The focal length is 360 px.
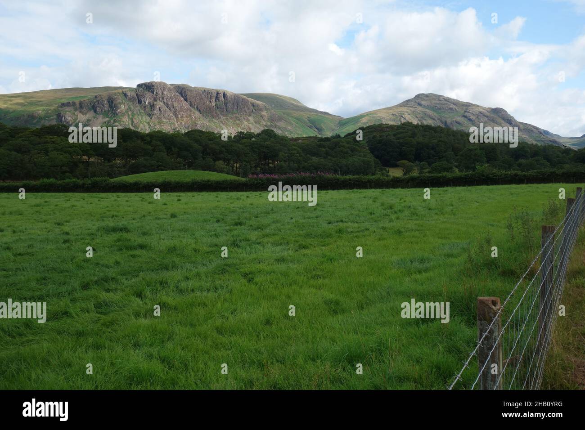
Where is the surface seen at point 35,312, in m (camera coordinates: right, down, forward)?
(-4.96, 1.88, 6.85)

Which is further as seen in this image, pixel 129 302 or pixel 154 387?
pixel 129 302

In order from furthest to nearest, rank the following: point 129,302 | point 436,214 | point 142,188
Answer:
point 142,188, point 436,214, point 129,302

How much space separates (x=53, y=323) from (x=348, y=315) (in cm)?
527

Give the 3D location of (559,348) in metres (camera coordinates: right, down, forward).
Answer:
(3.50, 1.75, 4.66)

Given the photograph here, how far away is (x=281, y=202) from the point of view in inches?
1173

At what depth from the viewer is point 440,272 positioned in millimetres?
8383

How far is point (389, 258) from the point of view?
10.2 meters

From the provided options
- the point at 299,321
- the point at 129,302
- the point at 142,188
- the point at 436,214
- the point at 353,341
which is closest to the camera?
the point at 353,341

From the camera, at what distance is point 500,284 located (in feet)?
23.3

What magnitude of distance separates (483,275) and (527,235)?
10.8 ft

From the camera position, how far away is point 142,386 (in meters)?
4.39

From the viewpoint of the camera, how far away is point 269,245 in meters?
12.4

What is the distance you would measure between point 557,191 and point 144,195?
43867mm

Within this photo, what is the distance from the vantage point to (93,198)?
123ft

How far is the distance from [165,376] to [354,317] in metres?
3.19

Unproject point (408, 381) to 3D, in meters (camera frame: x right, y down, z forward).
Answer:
(1.38, 1.98, 4.23)

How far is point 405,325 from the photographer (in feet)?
19.0

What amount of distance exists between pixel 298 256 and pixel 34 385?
7.37 meters

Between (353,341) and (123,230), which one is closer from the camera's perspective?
(353,341)

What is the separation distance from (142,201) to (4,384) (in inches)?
1198

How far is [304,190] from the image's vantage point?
45062 millimetres

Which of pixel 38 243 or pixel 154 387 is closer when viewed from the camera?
pixel 154 387
